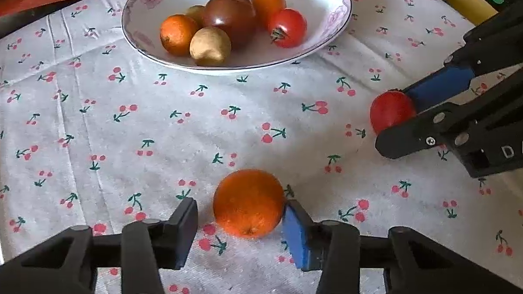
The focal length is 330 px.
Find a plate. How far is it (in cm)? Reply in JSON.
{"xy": [167, 2], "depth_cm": 28.1}
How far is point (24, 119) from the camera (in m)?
0.219
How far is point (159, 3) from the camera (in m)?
0.276
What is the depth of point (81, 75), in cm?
24.5
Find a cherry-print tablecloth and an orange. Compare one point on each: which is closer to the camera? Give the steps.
Cherry-print tablecloth: at (71, 142), depth ≈ 20.4 cm
Orange: at (248, 203), depth ≈ 13.9 cm
Comparison: 13.9 < 20.4
Answer: orange
